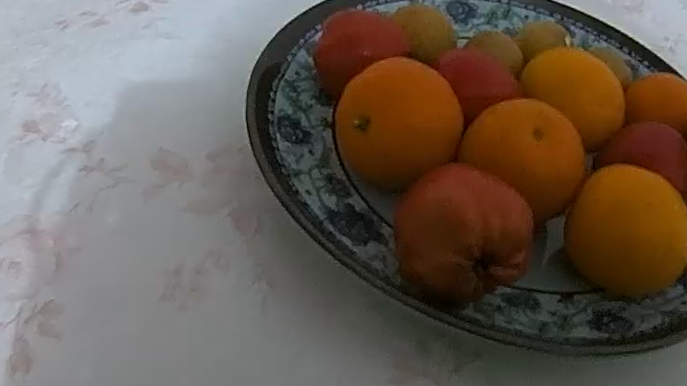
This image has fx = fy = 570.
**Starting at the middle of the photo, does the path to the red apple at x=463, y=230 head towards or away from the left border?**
away from

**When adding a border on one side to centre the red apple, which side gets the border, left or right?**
right

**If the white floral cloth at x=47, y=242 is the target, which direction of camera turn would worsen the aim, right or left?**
right

